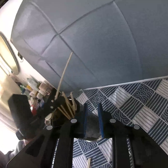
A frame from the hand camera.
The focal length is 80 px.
Looking at the surface at (44, 25) and the surface at (71, 122), the one further back is the surface at (44, 25).
Looking at the surface at (74, 30) and the surface at (87, 46), the one further back is the surface at (87, 46).
Looking at the surface at (105, 119) and the surface at (153, 85), the one further back is the surface at (153, 85).
The surface at (114, 114) is at a depth of 11 in.
